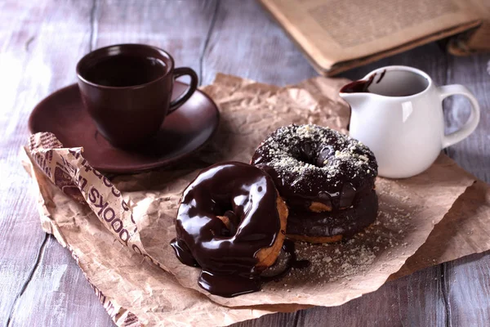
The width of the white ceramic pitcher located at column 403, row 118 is 0.10 metres.
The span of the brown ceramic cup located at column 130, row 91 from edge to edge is 0.07 metres.
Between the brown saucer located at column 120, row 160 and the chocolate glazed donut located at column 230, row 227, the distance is 0.13 metres.
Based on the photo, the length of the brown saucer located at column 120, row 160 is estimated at 0.14 metres.
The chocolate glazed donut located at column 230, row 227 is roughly 0.09 metres across.
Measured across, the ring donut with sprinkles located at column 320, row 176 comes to 0.09 metres.
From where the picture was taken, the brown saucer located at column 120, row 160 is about 0.72 metres away.
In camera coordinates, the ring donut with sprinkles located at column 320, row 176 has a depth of 0.65 metres.
